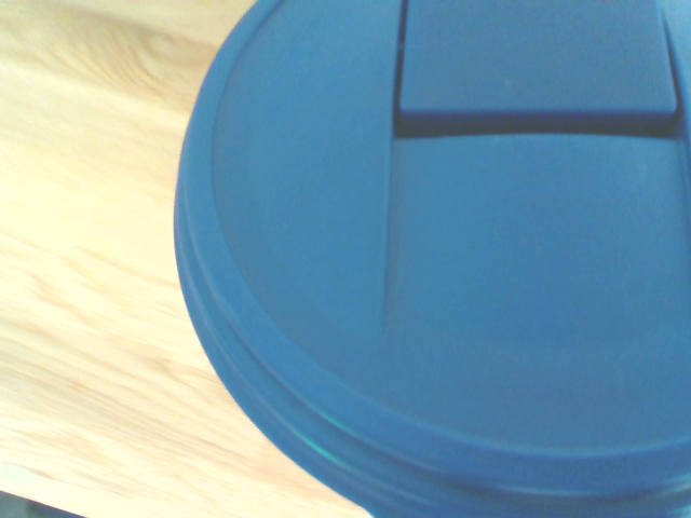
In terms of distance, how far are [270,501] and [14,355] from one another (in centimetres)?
17.7

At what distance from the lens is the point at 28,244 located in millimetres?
407

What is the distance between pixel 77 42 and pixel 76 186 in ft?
0.310

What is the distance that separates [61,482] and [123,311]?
0.106m

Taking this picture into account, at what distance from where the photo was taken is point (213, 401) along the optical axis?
0.396m

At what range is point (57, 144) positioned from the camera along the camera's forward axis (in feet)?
1.364

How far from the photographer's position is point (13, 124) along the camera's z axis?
1.367ft

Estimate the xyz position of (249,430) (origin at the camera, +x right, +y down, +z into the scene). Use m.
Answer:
(-0.058, 0.107, 0.395)

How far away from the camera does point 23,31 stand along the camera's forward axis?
424mm

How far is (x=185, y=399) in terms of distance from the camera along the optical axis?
397 millimetres

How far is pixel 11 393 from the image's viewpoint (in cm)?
39.6

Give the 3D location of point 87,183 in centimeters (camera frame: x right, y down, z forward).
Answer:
(-16.2, -4.3, 41.2)

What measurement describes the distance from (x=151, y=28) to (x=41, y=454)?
27.3cm

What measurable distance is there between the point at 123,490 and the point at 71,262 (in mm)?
140

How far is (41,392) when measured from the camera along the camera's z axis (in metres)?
0.396

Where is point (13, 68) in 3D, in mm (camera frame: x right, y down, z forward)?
(-213, -118, 422)

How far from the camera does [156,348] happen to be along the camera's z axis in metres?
0.400
